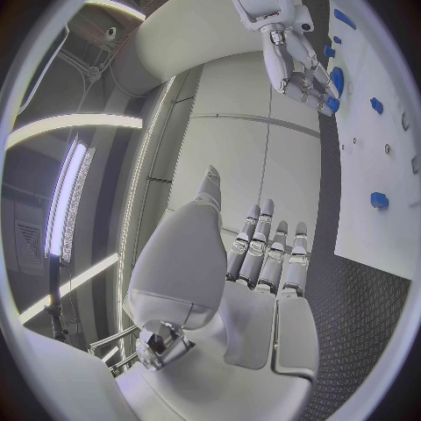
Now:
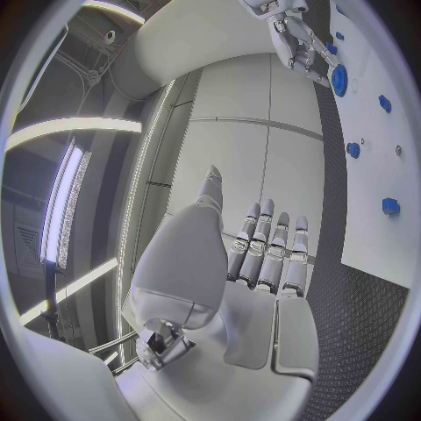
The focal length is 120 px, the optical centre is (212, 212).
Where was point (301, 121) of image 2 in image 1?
[301, 119]
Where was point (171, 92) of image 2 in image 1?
[172, 88]
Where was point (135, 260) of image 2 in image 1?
[136, 254]
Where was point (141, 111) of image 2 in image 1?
[142, 107]
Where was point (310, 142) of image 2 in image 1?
[309, 140]
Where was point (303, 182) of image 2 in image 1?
[302, 180]
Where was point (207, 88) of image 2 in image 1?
[208, 84]
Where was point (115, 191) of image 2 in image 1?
[116, 187]
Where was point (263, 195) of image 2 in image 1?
[263, 190]
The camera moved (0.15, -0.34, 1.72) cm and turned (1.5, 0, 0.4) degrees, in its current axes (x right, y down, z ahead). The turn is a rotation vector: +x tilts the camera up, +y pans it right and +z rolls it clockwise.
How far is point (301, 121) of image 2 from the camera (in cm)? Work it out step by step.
Match in image 1: (301, 119)
Lens distortion: too large to triangulate
Estimated depth ≈ 71.1 cm
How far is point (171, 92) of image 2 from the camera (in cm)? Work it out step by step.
Match in image 1: (172, 88)
Lens distortion: too large to triangulate
Estimated depth ≈ 185.0 cm
